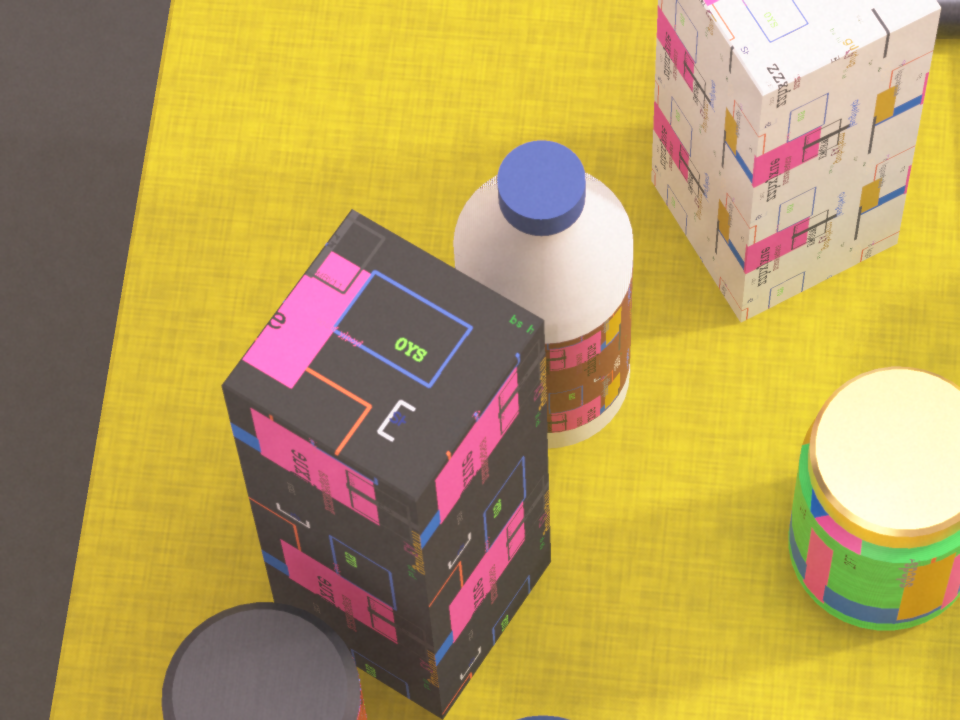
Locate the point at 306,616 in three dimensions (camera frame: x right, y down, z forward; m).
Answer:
(-0.058, 0.086, 1.142)

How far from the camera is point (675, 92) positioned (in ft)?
4.089

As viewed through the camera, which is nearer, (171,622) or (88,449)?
(171,622)

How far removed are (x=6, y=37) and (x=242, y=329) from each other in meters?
0.930

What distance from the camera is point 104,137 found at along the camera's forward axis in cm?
217.1

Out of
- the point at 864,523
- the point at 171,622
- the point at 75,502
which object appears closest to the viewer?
the point at 864,523

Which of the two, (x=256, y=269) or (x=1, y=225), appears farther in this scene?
(x=1, y=225)

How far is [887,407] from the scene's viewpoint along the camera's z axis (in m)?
1.194

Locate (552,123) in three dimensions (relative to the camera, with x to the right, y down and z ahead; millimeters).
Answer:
(29, -93, 1351)

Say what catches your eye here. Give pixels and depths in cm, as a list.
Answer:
- jar (881, 500): 117.9 cm
- box (398, 457): 106.1 cm

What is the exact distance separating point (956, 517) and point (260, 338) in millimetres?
260

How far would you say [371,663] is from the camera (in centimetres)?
124.4

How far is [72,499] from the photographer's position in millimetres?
2070

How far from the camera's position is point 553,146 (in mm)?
1166

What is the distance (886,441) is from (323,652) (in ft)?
0.694

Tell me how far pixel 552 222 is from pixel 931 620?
0.743 feet

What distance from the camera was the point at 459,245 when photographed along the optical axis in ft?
3.944

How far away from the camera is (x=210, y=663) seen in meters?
1.135
